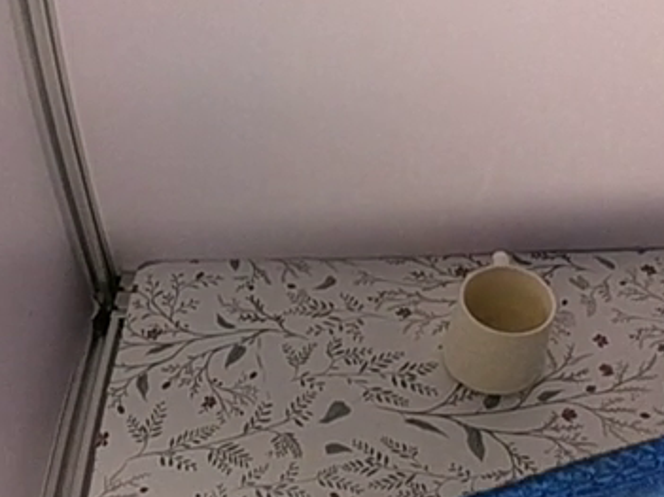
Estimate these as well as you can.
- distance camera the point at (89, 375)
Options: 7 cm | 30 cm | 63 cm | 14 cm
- 63 cm
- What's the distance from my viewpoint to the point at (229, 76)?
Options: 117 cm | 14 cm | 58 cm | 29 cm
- 58 cm
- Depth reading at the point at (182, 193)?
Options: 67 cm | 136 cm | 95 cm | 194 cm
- 67 cm
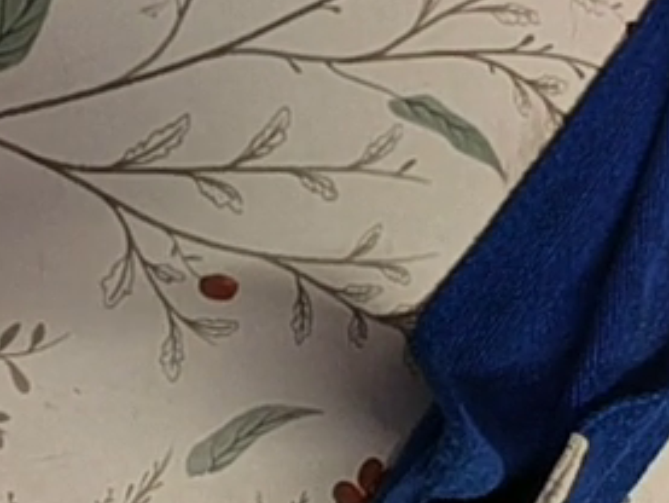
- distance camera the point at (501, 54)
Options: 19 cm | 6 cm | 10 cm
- 19 cm
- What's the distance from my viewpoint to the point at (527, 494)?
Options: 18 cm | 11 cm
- 18 cm
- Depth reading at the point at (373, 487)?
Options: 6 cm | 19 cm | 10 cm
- 19 cm
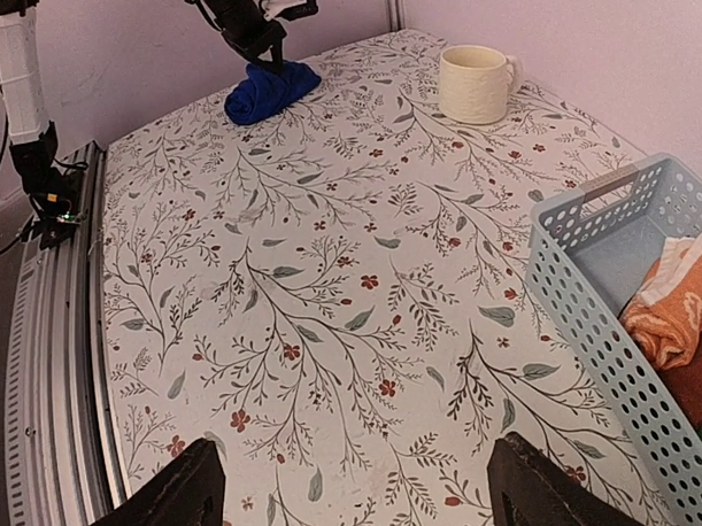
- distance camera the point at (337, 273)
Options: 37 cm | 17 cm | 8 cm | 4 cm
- 37 cm
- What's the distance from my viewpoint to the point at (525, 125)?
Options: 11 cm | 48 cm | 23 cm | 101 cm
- 48 cm
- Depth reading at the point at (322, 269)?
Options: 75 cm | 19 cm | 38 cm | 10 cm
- 38 cm
